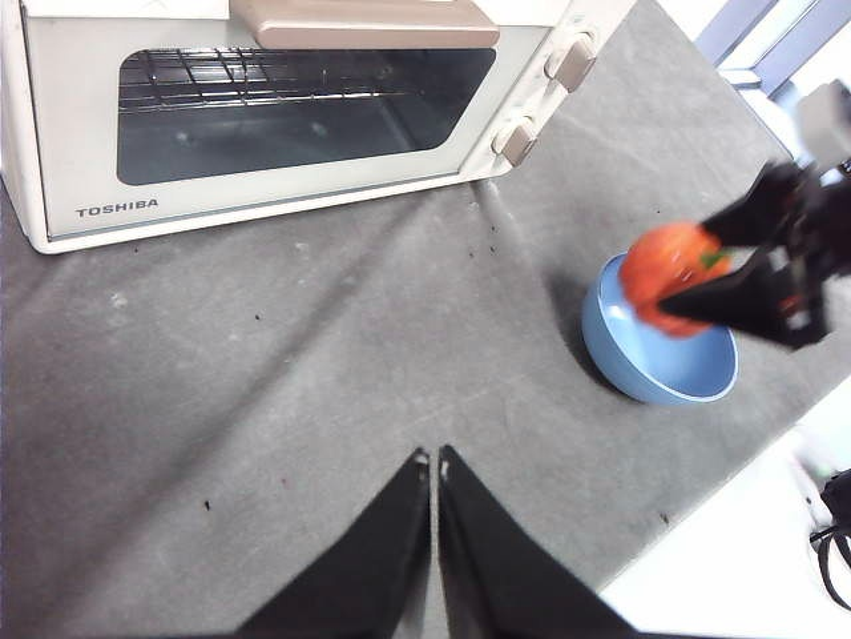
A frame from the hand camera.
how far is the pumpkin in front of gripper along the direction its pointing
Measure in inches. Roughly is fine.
11
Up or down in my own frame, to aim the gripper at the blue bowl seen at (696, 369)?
down
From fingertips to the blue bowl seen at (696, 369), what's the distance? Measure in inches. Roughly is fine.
17
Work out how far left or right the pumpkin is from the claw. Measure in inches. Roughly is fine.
right: 6
